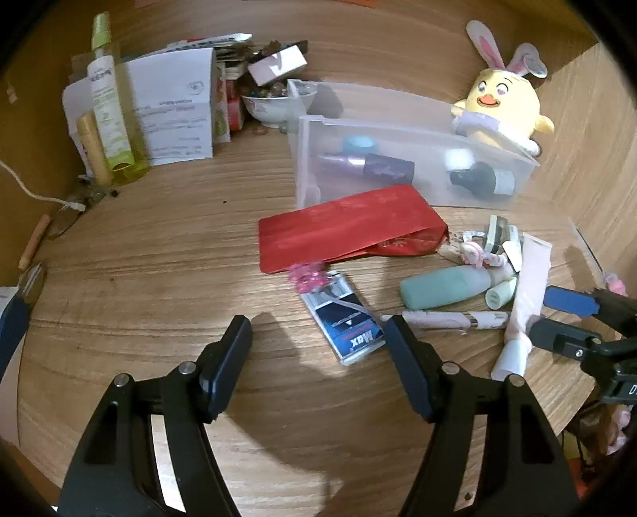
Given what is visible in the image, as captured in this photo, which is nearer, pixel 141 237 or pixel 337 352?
pixel 337 352

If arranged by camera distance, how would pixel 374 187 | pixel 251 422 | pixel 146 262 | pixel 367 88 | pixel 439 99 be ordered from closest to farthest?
pixel 251 422 < pixel 146 262 < pixel 374 187 < pixel 367 88 < pixel 439 99

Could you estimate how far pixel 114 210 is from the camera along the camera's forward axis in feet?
0.602

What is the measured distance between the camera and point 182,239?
0.539ft

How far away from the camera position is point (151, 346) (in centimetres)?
11.0

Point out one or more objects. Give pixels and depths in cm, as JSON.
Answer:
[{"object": "blue tape roll", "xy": [358, 143], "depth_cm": 14.8}, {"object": "wooden table", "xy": [139, 278], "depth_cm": 13.8}, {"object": "red pouch", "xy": [346, 235], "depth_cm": 15.6}, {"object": "mint bottle", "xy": [442, 286], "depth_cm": 13.6}, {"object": "white roll", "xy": [458, 157], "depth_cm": 16.5}, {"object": "small blue packet", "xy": [346, 322], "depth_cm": 12.3}]

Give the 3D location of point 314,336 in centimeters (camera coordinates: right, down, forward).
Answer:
(-0.2, 4.2, 12.6)

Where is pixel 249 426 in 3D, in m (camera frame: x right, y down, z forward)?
(-0.032, 0.079, 0.091)

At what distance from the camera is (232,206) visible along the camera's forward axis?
0.191m

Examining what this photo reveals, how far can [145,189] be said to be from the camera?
206mm

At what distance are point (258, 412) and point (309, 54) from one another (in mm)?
434

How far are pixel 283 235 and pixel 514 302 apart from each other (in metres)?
0.167

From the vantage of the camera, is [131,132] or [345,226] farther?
[131,132]

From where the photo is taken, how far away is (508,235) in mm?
153

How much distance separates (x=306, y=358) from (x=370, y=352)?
32mm

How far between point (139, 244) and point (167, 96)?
16.3 cm

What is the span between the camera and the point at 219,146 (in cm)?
26.9

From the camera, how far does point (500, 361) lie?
104mm
